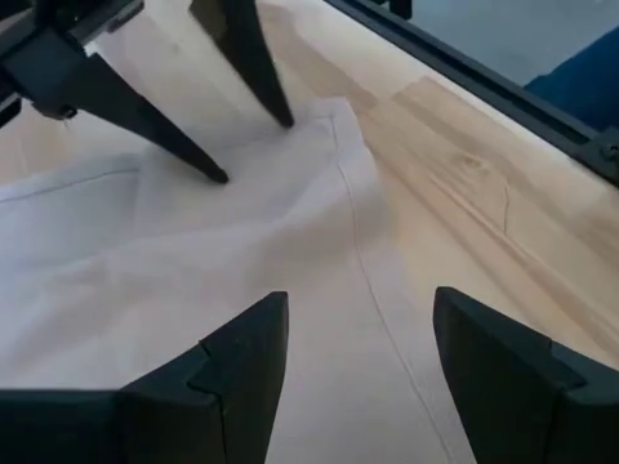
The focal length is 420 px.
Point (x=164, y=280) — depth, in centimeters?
18.5 cm
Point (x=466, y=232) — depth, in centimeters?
17.1 cm
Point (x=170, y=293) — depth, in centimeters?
18.1 cm
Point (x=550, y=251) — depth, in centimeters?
15.9 cm
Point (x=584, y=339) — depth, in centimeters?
13.9 cm
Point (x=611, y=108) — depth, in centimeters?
49.4 cm
